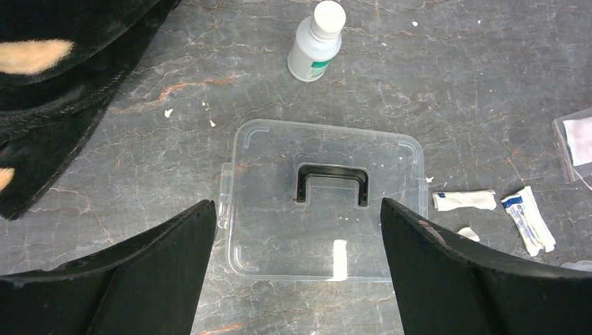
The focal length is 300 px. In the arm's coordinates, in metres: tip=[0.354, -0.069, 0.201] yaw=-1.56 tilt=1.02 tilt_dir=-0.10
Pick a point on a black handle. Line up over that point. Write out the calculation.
Black handle: pixel (309, 170)
Spot straight below the gripper: (268, 207)
Error right in the picture ≈ 0.042 m
Error up in the picture ≈ 0.039 m
Picture right, in the arm's axes = (cos(yaw), sin(yaw)) = (cos(-1.56), sin(-1.56)) = (0.011, -1.000)
Picture up, in the arm's axes = (-sin(yaw), cos(yaw)) = (1.000, 0.011)
Move = error right · picture right + error up · picture up = 0.042 · (0.011, -1.000) + 0.039 · (1.000, 0.011) = (0.039, -0.042) m
Target = tip + move = (0.354, -0.069) + (0.039, -0.042) = (0.393, -0.111) m
Length of the move = √(0.039² + (-0.042)²) = 0.057 m
Lined up to begin with (within 0.02 m)? 0.057 ≥ 0.02, so no
